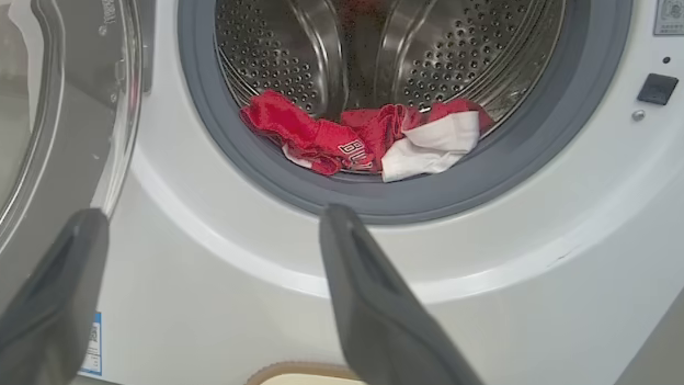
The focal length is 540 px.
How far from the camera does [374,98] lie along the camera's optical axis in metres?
0.724

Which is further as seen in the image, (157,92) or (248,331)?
(248,331)

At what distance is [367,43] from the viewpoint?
0.696 m

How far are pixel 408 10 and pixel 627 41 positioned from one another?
11.90 inches

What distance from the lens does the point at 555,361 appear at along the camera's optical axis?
554 millimetres

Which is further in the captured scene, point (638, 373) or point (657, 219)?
point (638, 373)

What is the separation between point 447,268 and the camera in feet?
1.690

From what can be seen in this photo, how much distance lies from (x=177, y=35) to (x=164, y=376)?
0.375 metres

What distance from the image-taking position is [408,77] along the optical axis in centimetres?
71.7

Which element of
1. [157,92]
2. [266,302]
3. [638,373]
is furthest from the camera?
[638,373]

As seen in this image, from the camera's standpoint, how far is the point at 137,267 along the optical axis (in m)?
0.489

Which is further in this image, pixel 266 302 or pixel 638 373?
pixel 638 373

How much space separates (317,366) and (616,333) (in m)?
0.263

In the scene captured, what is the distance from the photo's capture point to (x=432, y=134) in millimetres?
527

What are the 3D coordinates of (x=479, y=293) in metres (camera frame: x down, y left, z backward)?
(0.086, -0.115, -0.510)

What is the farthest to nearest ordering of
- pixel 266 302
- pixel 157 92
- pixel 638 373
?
pixel 638 373 > pixel 266 302 > pixel 157 92

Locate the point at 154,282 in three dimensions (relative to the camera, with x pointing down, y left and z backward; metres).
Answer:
(0.089, 0.179, -0.499)

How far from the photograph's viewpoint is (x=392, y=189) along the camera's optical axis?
1.646ft

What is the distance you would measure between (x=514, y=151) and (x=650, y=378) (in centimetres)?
55.5

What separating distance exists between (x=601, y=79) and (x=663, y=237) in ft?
0.468

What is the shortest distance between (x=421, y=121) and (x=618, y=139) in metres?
0.157

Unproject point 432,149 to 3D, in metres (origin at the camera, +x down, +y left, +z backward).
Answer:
(-0.041, -0.083, -0.534)

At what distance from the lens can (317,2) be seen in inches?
25.87
